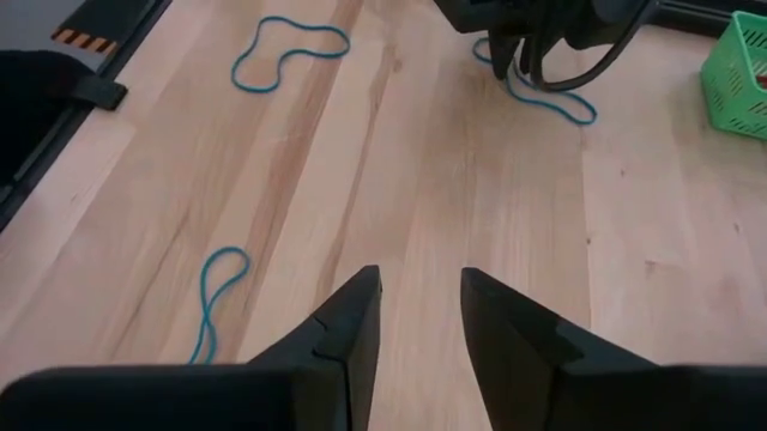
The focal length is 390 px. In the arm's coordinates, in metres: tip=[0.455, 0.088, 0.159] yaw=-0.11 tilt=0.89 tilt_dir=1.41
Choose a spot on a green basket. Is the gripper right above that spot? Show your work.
Green basket: at (736, 64)
Going straight down, the gripper lands at: (385, 373)
Gap right in the picture: about 0.325 m
Gap up in the picture: about 0.265 m
Picture right, in the arm's axes = (cos(yaw), sin(yaw)) = (cos(-0.11), sin(-0.11)) = (0.994, -0.110)
Picture up, in the arm's axes = (-sin(yaw), cos(yaw)) = (0.110, 0.994)
Move = gap right * picture right + gap up * picture up = 0.325 * (0.994, -0.110) + 0.265 * (0.110, 0.994) = (0.352, 0.228) m
Target = tip + move = (0.455, 0.088) + (0.352, 0.228) = (0.807, 0.316) m
Length of the move = sqrt(0.352^2 + 0.228^2) = 0.419 m
Lined up (within 0.02 m)? 0.419 >= 0.02, so no
